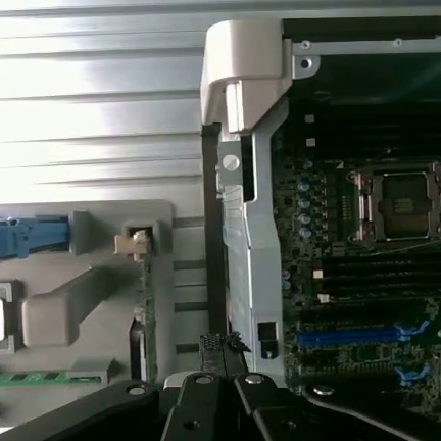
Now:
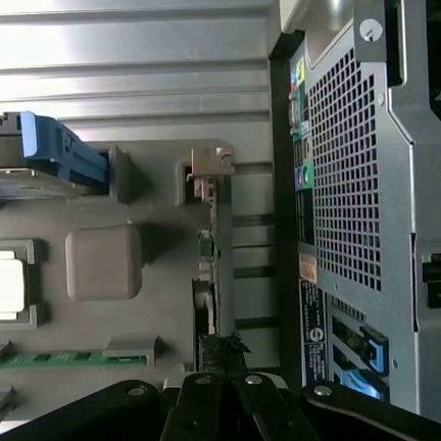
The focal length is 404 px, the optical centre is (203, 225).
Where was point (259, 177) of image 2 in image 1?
[197, 229]
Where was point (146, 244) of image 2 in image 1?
[104, 282]
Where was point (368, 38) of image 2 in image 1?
[228, 168]
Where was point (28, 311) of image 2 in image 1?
[7, 340]
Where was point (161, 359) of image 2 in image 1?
[116, 378]
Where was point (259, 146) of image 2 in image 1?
[197, 204]
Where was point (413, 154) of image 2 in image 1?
[250, 256]
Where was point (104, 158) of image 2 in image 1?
[64, 223]
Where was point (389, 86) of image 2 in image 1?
[244, 201]
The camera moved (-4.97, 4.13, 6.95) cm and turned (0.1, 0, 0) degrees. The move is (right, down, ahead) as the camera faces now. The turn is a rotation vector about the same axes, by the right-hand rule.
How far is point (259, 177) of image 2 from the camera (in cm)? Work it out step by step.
Same point in image 1: (197, 229)
Lens distortion: small
With the camera's turn undone = (197, 229) rotated by (-0.1, 0, 0) degrees = (197, 230)
Shift in x = 197 - 259 = -62 px
Pixels from centre = 197 - 203 = -6 px
Depth = (focal length * move right - pixels from centre * move ahead) / shift = (404 * (-4.97) - (-6) * 6.95) / (-62) = (-2007.88 - (-41.7)) / (-62) = -1966.18 / (-62) = 31.7 cm
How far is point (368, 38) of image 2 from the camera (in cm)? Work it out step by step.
Same point in image 1: (228, 168)
Lens distortion: small
With the camera's turn undone = (228, 168) rotated by (-0.1, 0, 0) degrees = (228, 169)
Shift in x = 228 - 368 = -140 px
Pixels from centre = 228 - 203 = 25 px
Depth = (focal length * move right - pixels from centre * move ahead) / shift = (404 * (-4.97) - 25 * 6.95) / (-140) = (-2007.88 - 173.75) / (-140) = -2181.63 / (-140) = 15.6 cm
